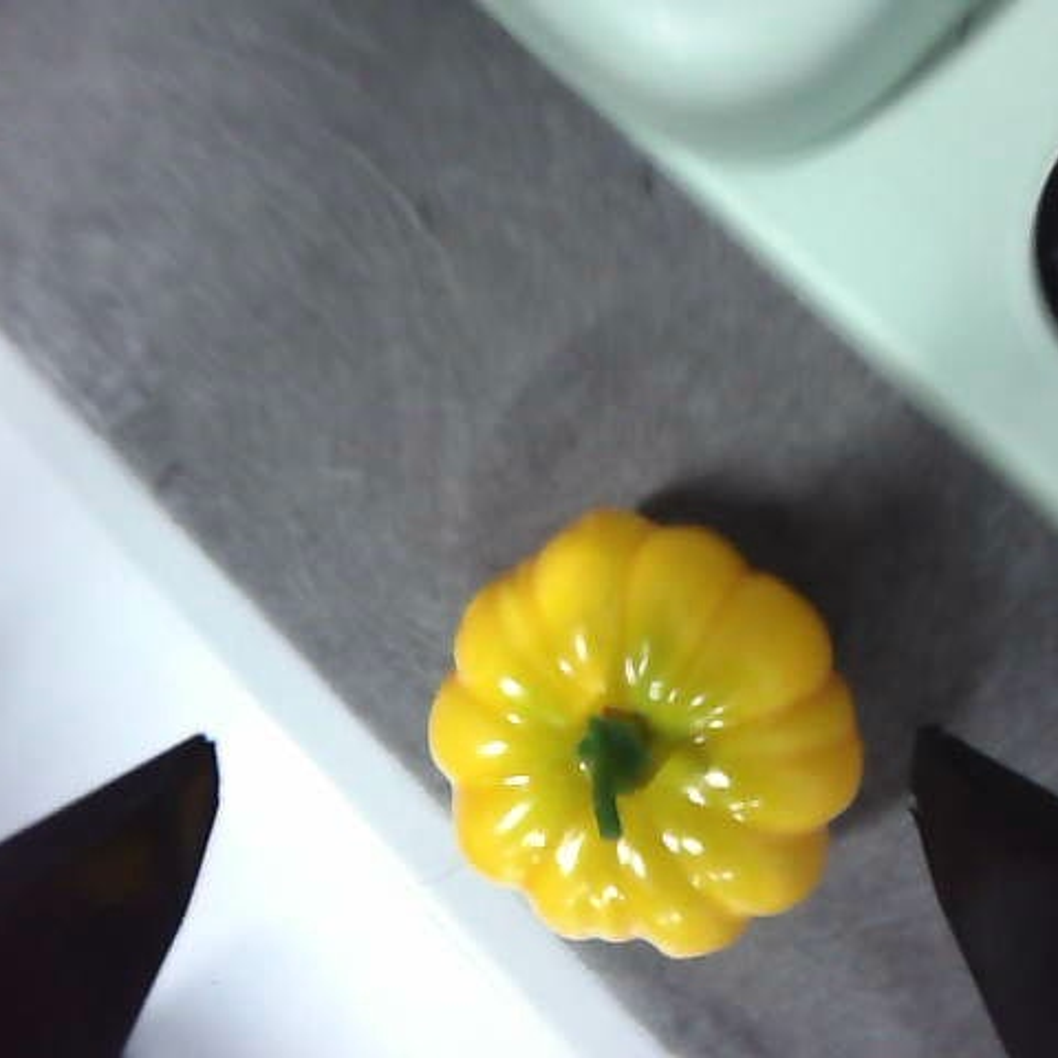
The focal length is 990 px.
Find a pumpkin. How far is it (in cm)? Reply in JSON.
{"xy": [646, 730], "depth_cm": 17.7}
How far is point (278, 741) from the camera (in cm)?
25.4
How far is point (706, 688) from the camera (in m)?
0.175
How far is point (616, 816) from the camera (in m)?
0.170
